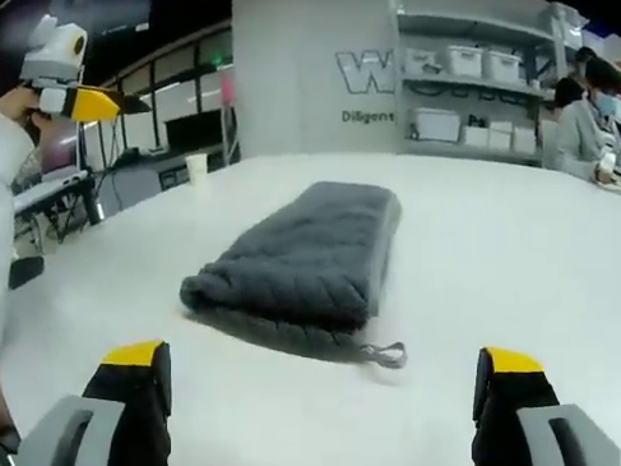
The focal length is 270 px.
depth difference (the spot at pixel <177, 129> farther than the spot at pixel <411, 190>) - 2.8 metres
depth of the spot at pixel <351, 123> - 2.5 metres
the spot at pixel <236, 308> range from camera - 0.2 metres
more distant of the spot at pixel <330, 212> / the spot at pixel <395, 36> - the spot at pixel <395, 36>
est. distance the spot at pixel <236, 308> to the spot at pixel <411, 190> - 0.5 metres
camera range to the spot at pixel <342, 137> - 2.6 metres
